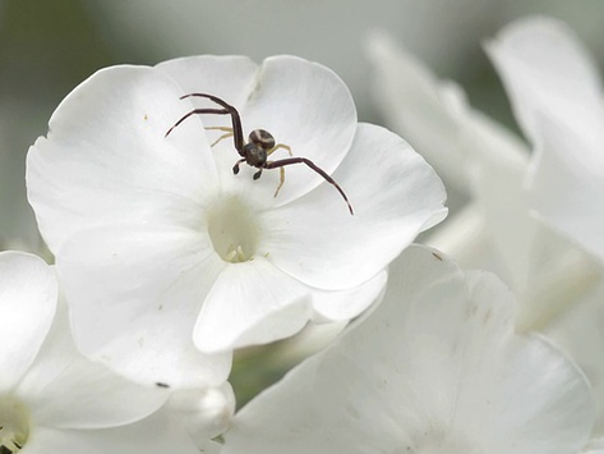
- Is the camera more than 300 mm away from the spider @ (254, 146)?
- no
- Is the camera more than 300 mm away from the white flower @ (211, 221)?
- no
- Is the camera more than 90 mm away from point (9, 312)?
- yes
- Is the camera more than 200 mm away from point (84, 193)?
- no
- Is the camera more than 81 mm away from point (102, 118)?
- yes
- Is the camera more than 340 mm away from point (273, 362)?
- no
